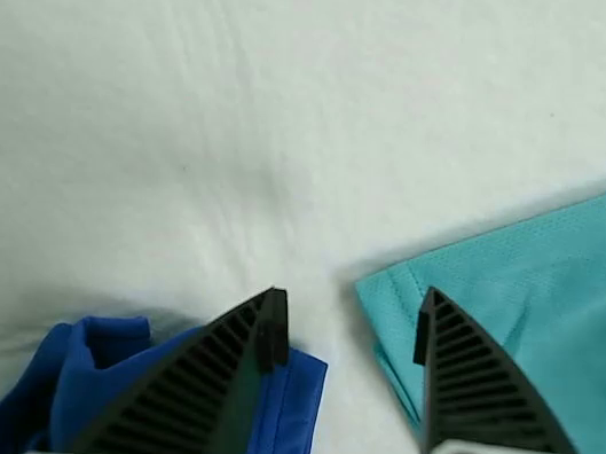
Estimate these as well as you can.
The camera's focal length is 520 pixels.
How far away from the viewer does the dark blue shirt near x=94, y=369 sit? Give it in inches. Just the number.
5.8
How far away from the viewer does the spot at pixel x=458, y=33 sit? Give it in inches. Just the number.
5.6
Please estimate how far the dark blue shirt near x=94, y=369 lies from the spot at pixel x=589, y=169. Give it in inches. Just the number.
6.2
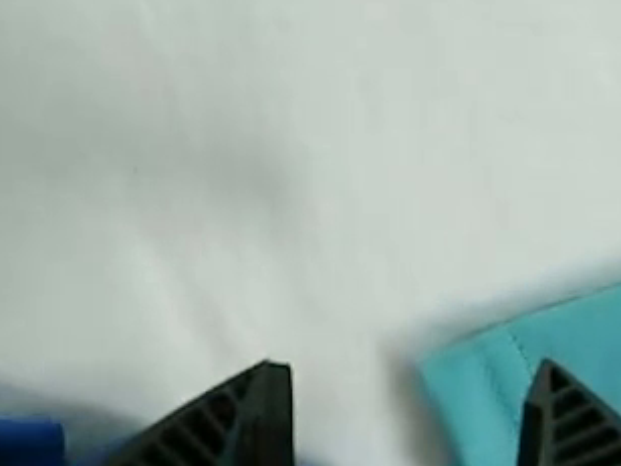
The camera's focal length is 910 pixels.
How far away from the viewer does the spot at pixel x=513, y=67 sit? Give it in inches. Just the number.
6.2
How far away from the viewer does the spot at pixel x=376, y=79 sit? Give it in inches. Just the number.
6.2
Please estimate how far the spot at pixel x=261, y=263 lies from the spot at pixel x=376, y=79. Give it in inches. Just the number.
1.6
